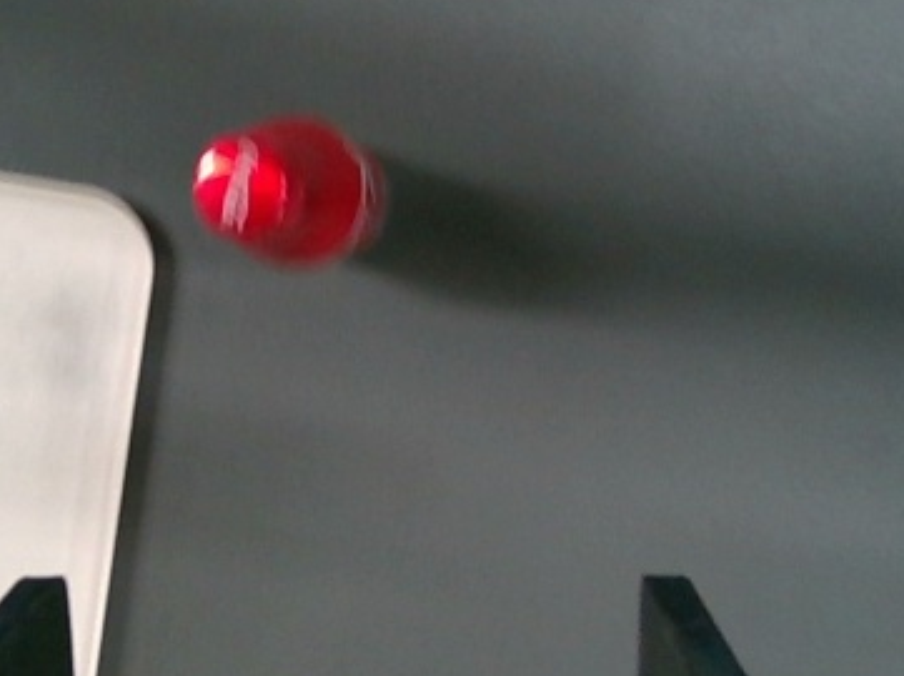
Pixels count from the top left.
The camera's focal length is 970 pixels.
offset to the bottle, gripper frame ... Left 2.2cm, up 5.9cm and forward 11.7cm.
